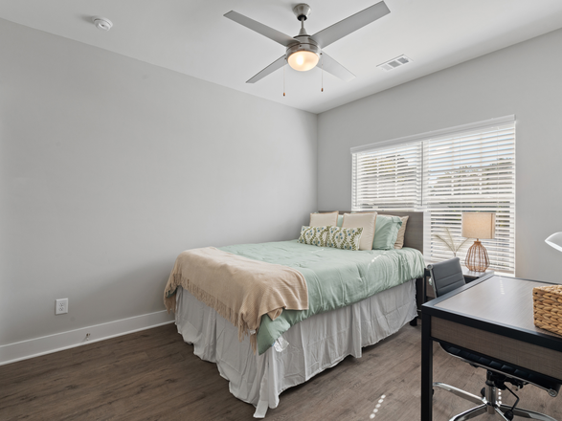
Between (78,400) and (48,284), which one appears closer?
(78,400)

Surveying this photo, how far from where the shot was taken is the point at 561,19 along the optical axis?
242 centimetres

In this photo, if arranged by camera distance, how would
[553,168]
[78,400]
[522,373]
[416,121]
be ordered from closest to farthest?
[522,373] < [78,400] < [553,168] < [416,121]

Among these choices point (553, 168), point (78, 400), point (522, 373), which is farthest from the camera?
point (553, 168)

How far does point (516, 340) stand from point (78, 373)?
110 inches

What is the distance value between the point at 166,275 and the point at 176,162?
125 centimetres

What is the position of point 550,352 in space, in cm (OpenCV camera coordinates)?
(96, 51, 106)

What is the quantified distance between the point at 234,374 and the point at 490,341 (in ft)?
5.11

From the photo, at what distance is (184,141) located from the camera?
3359mm

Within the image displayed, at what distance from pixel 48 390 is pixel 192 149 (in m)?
2.46

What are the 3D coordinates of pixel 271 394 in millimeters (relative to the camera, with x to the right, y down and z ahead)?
(-57, 1094, 1759)

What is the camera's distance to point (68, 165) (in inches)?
106

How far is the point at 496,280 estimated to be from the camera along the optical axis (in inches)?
76.5

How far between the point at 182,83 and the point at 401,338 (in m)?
3.52

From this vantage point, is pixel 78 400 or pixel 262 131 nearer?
pixel 78 400

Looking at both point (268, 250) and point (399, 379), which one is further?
point (268, 250)

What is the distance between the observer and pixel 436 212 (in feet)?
11.2

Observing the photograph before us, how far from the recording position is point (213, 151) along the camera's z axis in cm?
360

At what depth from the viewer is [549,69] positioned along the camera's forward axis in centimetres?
260

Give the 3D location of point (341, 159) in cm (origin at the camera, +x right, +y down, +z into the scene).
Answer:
(90, -77, 444)

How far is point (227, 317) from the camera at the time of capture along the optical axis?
78.4 inches

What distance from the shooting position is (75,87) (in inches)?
107

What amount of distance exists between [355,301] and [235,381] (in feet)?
3.49
